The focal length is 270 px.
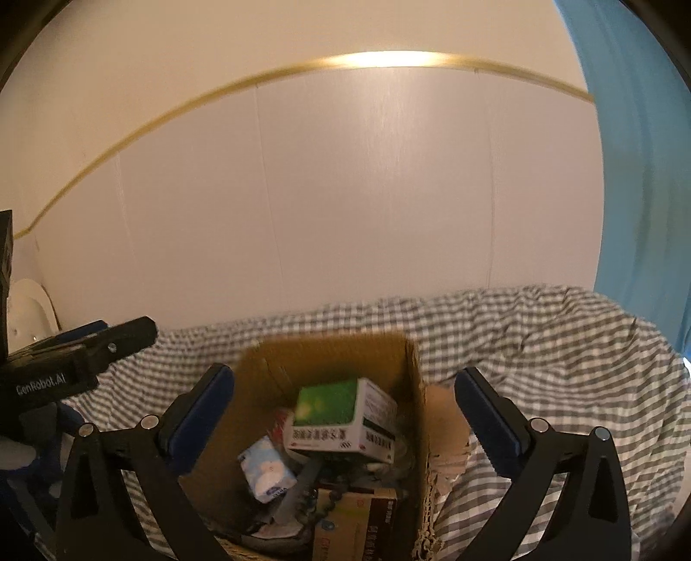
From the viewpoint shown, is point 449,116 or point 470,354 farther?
point 470,354

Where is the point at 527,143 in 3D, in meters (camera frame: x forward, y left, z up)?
(0.275, -0.274, 0.222)

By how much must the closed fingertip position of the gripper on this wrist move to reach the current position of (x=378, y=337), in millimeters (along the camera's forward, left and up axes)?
(164, -38, -14)

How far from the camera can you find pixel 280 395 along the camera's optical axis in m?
0.354

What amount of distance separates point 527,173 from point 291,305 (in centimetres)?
45.8

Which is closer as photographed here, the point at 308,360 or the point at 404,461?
the point at 404,461

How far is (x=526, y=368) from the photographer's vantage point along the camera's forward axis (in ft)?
0.998

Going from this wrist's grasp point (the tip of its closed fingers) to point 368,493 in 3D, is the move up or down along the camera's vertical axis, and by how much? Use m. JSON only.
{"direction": "down", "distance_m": 0.145}

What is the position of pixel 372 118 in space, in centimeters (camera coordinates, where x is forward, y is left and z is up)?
(31.7, -4.1, 24.9)

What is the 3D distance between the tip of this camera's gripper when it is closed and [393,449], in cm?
18.9

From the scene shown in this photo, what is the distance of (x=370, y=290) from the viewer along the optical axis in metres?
0.443

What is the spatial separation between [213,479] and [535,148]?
609mm

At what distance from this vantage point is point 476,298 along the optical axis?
0.400m

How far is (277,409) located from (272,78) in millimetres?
497

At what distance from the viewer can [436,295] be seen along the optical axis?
419mm

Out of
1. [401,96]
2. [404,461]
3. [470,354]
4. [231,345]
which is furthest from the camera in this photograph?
[231,345]

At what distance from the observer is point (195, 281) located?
45.9 centimetres

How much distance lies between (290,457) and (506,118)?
544 mm

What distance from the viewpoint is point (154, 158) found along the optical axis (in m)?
0.352

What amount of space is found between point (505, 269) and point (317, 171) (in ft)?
1.097

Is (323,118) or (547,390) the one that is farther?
(323,118)

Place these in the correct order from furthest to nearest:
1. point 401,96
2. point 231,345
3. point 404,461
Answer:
point 231,345
point 401,96
point 404,461

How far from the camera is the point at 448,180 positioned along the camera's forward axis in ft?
1.109

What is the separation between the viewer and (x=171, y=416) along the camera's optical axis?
0.215 feet

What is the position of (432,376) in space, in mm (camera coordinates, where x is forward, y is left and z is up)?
(353, -128, -121)

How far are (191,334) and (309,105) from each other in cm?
48.1

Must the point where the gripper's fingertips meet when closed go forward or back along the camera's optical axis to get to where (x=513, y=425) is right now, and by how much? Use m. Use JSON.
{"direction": "back", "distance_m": 0.066}
